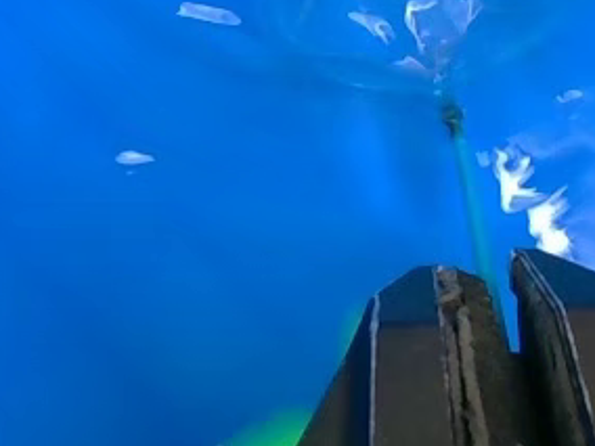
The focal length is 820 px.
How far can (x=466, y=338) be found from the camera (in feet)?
0.243

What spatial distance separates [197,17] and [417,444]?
0.125 meters

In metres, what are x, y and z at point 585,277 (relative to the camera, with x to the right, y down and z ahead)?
(0.028, 0.005, 0.077)

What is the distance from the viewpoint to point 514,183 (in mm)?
142

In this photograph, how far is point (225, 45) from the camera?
16.5 centimetres

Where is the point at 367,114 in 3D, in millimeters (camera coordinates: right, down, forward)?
(13, -20, 153)

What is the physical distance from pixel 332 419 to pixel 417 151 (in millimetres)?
88

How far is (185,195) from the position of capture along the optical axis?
0.508 ft

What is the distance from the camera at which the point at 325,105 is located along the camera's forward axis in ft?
0.511

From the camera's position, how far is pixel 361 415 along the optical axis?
6.6 cm

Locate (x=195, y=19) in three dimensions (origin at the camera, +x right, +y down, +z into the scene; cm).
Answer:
(-2.0, -4.1, 16.9)

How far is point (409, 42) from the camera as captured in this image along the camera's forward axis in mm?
155

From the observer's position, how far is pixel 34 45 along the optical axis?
0.571 feet

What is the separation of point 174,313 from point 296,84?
0.159 ft

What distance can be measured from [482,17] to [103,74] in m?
0.075

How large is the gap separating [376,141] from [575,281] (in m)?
0.078

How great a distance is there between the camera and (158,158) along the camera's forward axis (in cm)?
15.9
